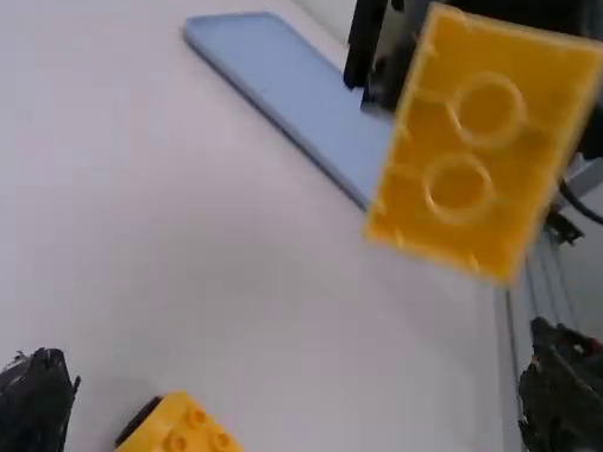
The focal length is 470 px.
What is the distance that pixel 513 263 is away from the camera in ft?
0.308

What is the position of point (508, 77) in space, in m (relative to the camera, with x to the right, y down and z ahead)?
(0.038, -0.027, 0.085)

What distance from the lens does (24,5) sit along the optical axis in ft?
1.214

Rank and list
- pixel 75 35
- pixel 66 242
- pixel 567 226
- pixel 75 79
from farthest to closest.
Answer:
pixel 567 226
pixel 75 35
pixel 75 79
pixel 66 242

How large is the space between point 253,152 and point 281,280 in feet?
0.476

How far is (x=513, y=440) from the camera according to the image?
0.408 meters

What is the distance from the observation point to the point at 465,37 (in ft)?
0.278

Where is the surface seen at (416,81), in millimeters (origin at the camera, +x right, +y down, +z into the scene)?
(23, -29, 91)

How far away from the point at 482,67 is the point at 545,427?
0.227 feet

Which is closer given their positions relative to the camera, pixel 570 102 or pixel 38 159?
pixel 570 102

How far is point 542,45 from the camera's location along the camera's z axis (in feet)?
0.267

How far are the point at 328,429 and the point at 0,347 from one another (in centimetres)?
19.5

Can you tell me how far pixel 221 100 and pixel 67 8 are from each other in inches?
6.32

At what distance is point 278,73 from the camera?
0.590 metres

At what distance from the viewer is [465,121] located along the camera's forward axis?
0.295 ft

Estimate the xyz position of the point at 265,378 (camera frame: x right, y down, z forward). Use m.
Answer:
(-0.023, 0.096, 0.295)

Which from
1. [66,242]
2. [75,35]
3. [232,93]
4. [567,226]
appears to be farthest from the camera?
[567,226]

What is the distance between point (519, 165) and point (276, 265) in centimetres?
28.7

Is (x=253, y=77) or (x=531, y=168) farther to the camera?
(x=253, y=77)

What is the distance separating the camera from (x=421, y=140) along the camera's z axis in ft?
0.310

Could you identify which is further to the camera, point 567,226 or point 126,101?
point 567,226

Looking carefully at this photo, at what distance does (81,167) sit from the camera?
0.305 metres

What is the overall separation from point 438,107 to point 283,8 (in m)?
0.784
